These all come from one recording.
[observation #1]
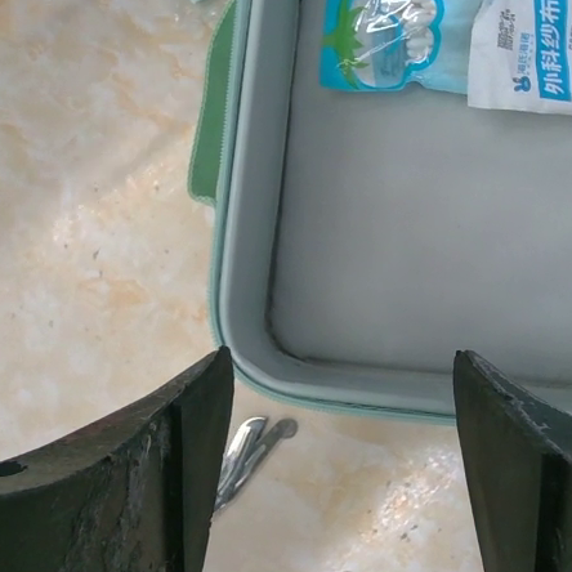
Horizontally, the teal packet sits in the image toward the right.
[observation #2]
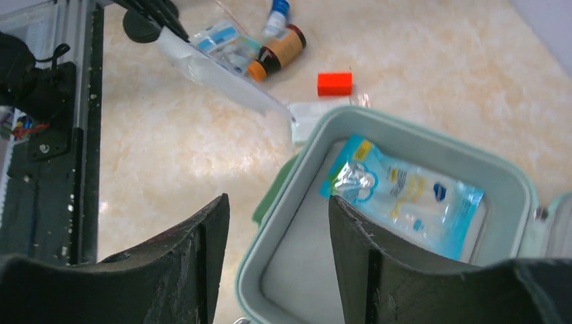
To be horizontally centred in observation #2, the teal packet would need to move left.
